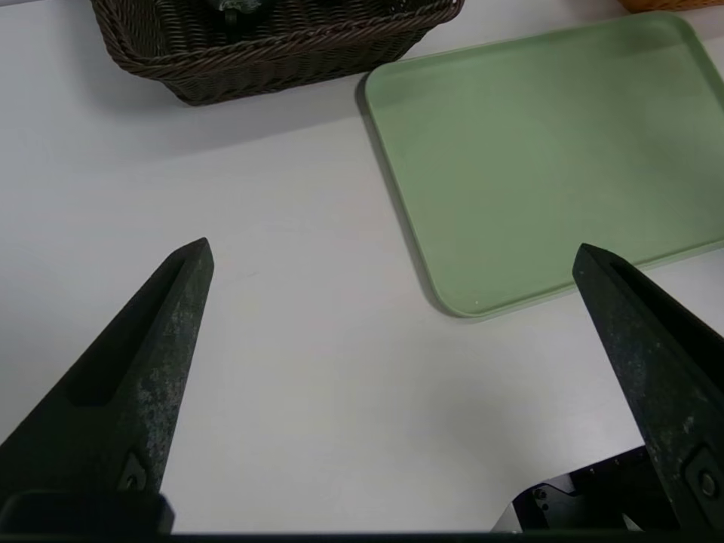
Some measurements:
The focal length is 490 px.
Prompt: Judging by depth only, is the spot at pixel (696,466) nearer to the viewer than the spot at pixel (228,432)?
Response: yes

Prompt: From the camera, how far is the spot at pixel (46,464)?
Response: 0.064 m

Prompt: Does the spot at pixel (157,235) fall at a range of less than 0.7 m from the camera?
Response: yes

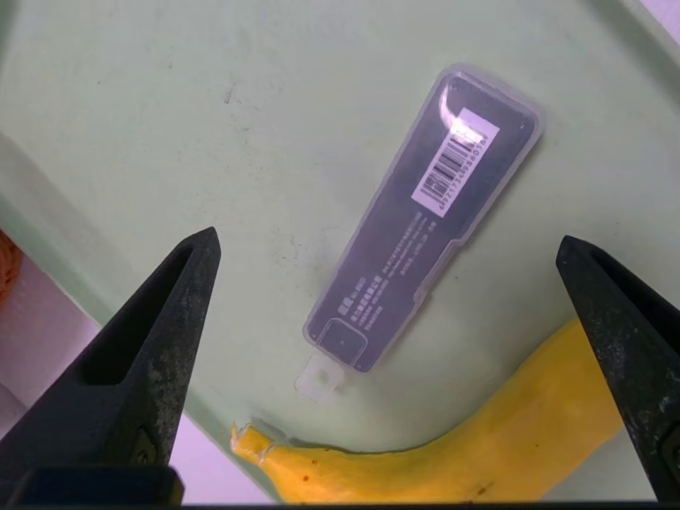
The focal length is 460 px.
Prompt: Judging by depth only, is the spot at pixel (235,75) nearer to the viewer than the spot at pixel (296,301)?
Response: yes

Prompt: From the camera, how far is the spot at pixel (417,375)?
Response: 0.200 m

Prompt: Does the spot at pixel (297,128) fall at a range of less than 0.11 m from the camera?
Response: no

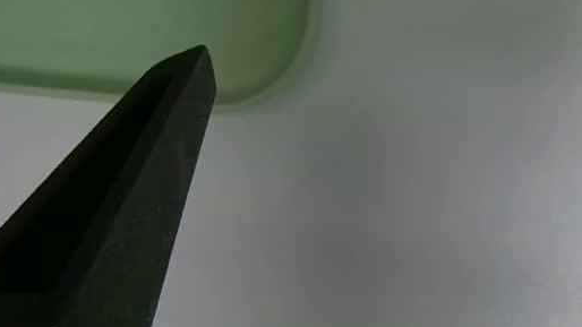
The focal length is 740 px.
Prompt: Judging by depth only, is the spot at pixel (371,52) nearer to the viewer than the spot at pixel (20,169)?
Response: yes

Prompt: From the camera, how far is the spot at pixel (222,78)?
Response: 0.260 m

Prompt: Does the spot at pixel (367,171) fall at a range of less than 0.15 m from the camera?
Response: no

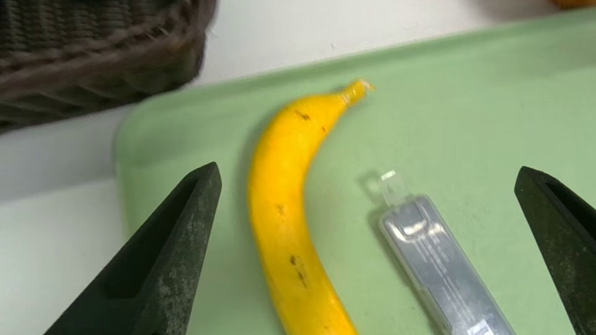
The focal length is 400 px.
Prompt: Judging by depth only, is the spot at pixel (71,330) nearer to the viewer than the spot at pixel (513,293)?
Response: yes

Prompt: From the camera, how far is the spot at pixel (167,123)?
Response: 0.276 m

Prompt: Does the spot at pixel (92,221) fall at a range of less than 0.61 m from the camera?
Response: yes

